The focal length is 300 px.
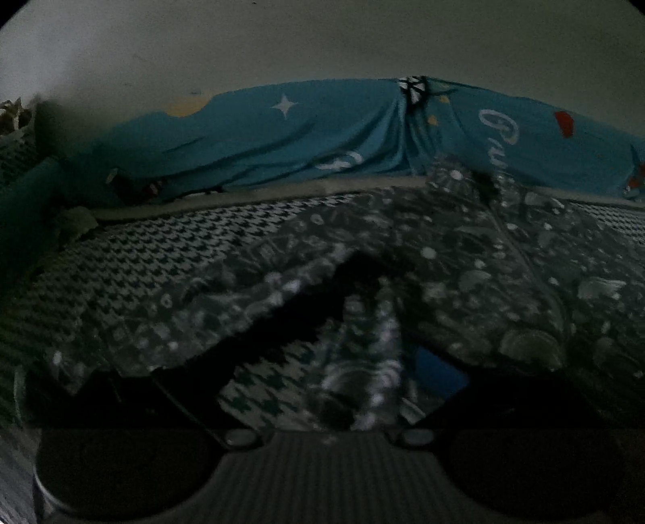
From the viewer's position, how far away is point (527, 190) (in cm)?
36.9

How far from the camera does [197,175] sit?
46.4cm

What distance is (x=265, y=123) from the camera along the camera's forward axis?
434 millimetres

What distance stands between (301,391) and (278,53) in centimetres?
53.5

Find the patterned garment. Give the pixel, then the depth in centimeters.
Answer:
[464,258], 29.6 centimeters

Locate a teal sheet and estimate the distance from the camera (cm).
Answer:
(323, 133), 43.9 cm

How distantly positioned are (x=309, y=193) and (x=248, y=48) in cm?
31.1

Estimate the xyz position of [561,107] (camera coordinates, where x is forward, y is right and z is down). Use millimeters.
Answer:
(421, 499, -365)

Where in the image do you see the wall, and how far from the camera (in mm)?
(323, 40), 412 mm

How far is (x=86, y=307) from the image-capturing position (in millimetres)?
274

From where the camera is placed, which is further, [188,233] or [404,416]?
[188,233]

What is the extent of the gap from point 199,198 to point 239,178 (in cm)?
7.6

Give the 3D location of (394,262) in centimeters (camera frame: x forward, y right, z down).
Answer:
(28.7, 6.3, -1.4)

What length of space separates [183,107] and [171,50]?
0.146 meters

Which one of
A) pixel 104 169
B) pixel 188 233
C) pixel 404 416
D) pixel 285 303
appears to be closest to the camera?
pixel 404 416

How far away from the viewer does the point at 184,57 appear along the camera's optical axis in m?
0.414

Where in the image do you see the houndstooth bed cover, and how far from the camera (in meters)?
[169,250], 0.364 meters

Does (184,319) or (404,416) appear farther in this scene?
(184,319)

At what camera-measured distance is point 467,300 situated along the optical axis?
258 mm

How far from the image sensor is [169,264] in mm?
342

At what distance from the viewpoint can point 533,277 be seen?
26.2 cm
